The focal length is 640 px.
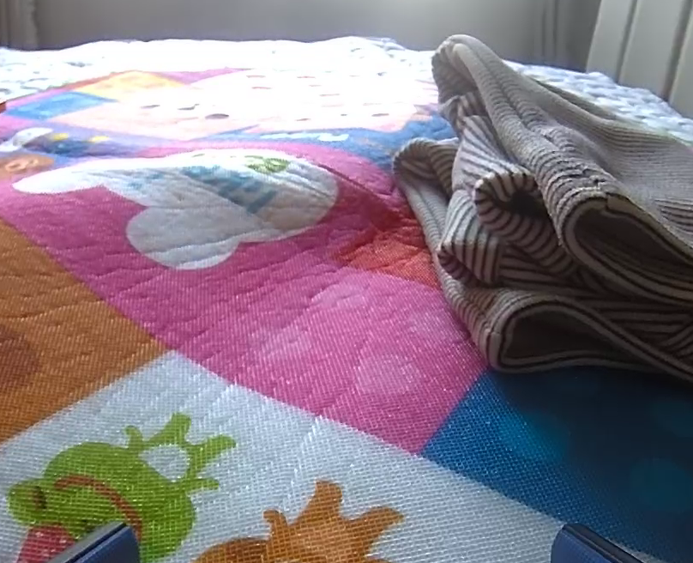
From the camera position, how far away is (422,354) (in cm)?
22.4

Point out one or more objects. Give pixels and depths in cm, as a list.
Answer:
- colourful cartoon quilt (170, 360): 21.1 cm
- brown striped garment (616, 239): 19.5 cm

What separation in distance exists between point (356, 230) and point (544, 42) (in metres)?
2.030

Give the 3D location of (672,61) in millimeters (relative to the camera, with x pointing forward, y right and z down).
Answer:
(1039, 600, -430)

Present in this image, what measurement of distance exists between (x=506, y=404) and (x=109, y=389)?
0.421ft

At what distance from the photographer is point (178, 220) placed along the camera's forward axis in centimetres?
29.5

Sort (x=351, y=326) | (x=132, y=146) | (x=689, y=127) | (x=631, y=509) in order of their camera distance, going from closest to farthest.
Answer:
(x=631, y=509)
(x=351, y=326)
(x=132, y=146)
(x=689, y=127)

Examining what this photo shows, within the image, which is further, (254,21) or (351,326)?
(254,21)

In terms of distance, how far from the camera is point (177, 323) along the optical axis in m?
0.233

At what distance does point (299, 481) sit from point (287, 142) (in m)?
0.293

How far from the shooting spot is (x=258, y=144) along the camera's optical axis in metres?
0.403

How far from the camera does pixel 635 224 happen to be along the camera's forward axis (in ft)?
0.615

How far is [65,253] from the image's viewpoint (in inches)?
10.12

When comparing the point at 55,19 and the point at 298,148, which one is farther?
the point at 55,19

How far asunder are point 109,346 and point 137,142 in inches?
11.66

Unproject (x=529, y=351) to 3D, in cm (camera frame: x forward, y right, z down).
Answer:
(21.6, 6.4, 2.3)

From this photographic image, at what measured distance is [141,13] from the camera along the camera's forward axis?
1948 mm

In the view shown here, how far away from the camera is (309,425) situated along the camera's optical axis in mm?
188
